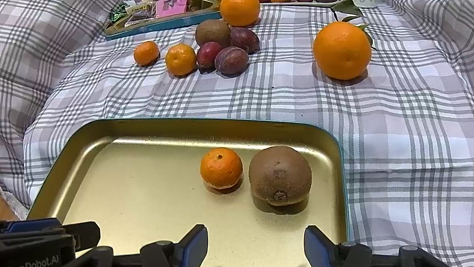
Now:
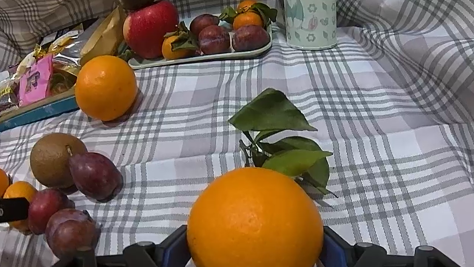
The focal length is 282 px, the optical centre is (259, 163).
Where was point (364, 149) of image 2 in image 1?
[390, 45]
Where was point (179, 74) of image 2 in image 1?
[283, 10]
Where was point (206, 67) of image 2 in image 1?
[300, 8]
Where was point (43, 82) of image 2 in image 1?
[179, 5]
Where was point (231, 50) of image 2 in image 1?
[314, 1]
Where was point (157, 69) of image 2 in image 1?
[268, 6]
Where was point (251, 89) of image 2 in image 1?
[329, 19]
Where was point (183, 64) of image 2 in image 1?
[285, 5]
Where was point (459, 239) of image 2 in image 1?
[440, 78]
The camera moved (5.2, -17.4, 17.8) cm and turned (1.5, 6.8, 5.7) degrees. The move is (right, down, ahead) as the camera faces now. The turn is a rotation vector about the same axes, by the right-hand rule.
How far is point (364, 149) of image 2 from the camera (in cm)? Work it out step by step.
Same point in image 1: (390, 45)
Lens distortion: too large to triangulate
Depth by eye ≈ 21.2 cm
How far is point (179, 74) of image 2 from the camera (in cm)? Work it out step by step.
Same point in image 1: (283, 10)
Lens distortion: too large to triangulate
Depth by eye ≈ 30.3 cm
